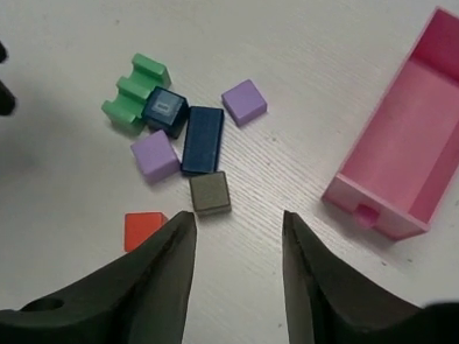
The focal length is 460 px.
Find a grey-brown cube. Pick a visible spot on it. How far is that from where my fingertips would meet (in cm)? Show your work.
Where the fingertips would meet: at (238, 223), depth ≈ 14.9 cm
Grey-brown cube: at (209, 194), depth ≈ 36.2 cm
Ahead = object depth - fingertip depth = 36.2 - 14.9 = 21.3 cm
Right of the fingertips ≈ -3.2 cm
Down from the fingertips ≈ 0.1 cm
Distance = sqrt(ahead^2 + right^2 + down^2) = sqrt(21.3^2 + (-3.2)^2 + 0.1^2) = 21.5 cm
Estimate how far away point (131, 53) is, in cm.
42.4
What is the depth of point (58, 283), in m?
0.370
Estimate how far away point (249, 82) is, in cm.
40.2
